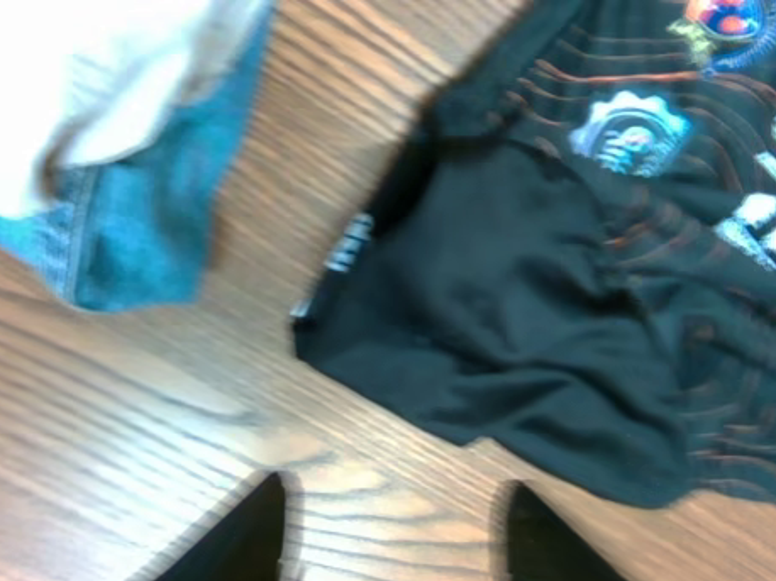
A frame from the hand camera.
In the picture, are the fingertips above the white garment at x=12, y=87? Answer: no
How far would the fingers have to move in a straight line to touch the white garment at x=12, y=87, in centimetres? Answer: 11.5 centimetres
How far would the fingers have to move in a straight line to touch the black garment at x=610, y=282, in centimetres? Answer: 17.2 centimetres
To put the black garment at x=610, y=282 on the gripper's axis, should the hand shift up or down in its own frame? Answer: down
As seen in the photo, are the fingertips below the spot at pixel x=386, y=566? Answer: no
